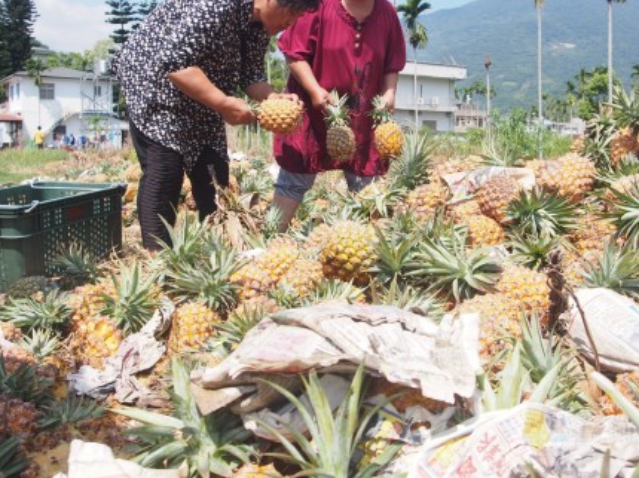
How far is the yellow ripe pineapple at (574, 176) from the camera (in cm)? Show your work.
Opposite edges: (576, 153), (576, 200)
Physical size ≈ 27.0 cm
Size in pixels = 200 - 153 = 47 px
Focal length ≈ 650 px
Depth = focal length * physical size / size in pixels = 650 * 27.0 / 47 = 373.4 cm
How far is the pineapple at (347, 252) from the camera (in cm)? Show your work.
Opposite edges: (347, 221), (347, 281)
Physical size ≈ 29.4 cm
Size in pixels = 281 - 221 = 60 px
Depth = focal length * physical size / size in pixels = 650 * 29.4 / 60 = 318.5 cm
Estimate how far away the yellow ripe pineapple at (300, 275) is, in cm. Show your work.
Opposite edges: (317, 260), (289, 290)
Physical size ≈ 20.3 cm
Size in pixels = sqrt((317 - 289)^2 + (290 - 260)^2) = 41 px
Depth = focal length * physical size / size in pixels = 650 * 20.3 / 41 = 321.8 cm
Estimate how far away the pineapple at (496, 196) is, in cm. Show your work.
Opposite edges: (510, 176), (485, 215)
Physical size ≈ 26.6 cm
Size in pixels = sqrt((510 - 485)^2 + (215 - 176)^2) = 46 px
Depth = focal length * physical size / size in pixels = 650 * 26.6 / 46 = 375.9 cm
